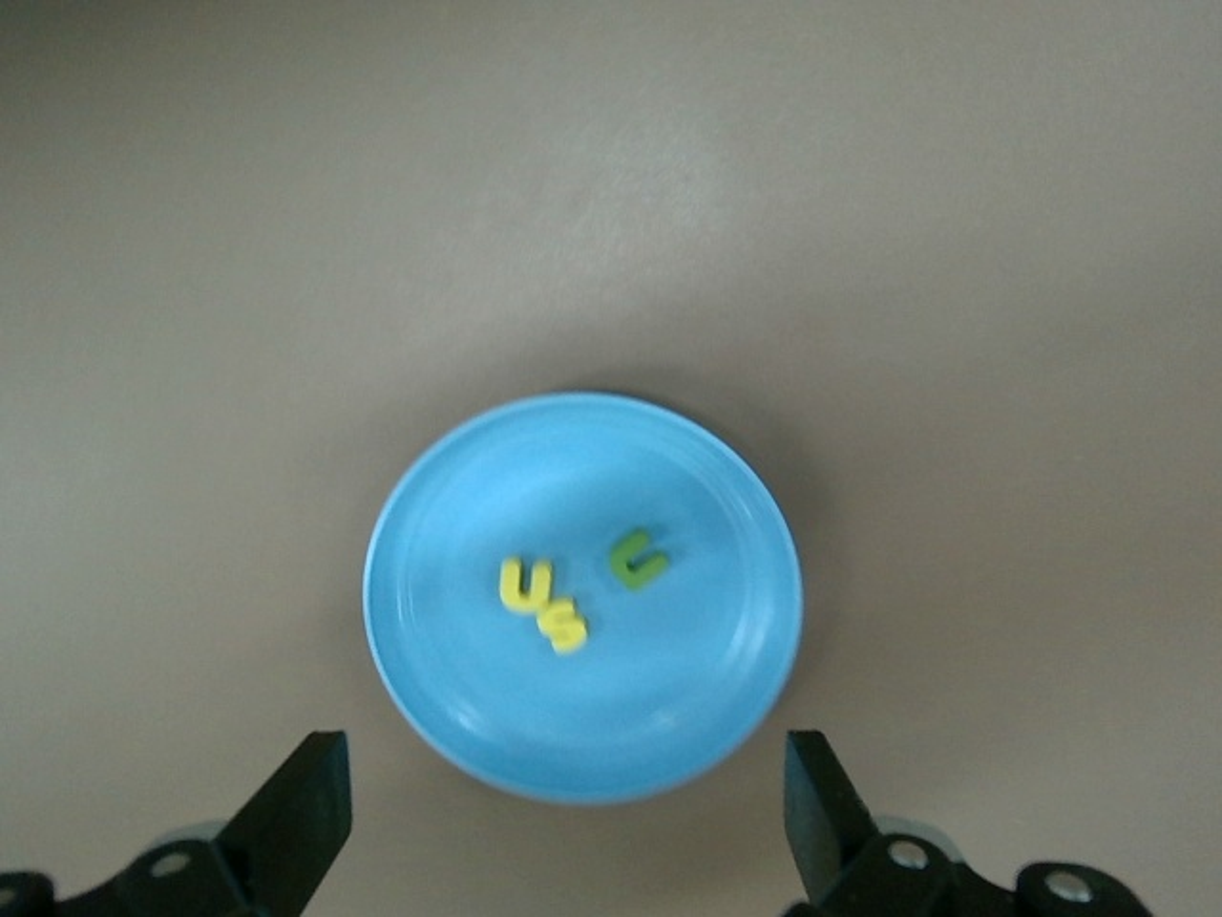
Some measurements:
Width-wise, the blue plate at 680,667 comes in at 7.7 in.
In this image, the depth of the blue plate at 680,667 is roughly 14.0 in.
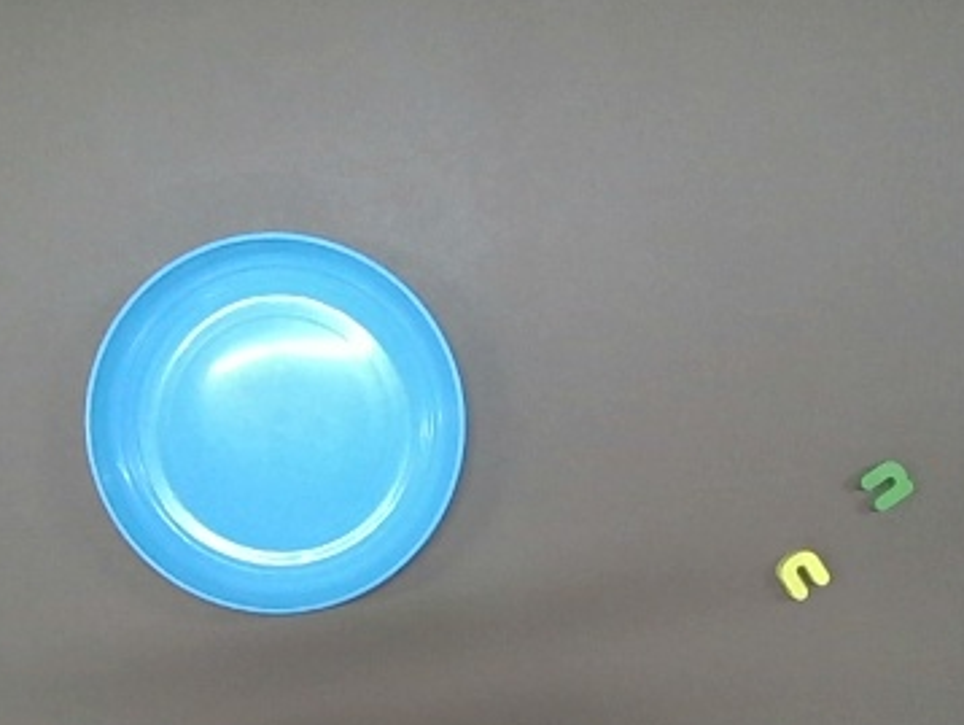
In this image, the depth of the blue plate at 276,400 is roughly 21.9 in.
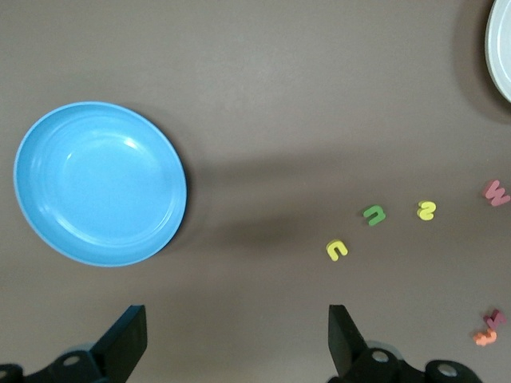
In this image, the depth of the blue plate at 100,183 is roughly 14.7 in.
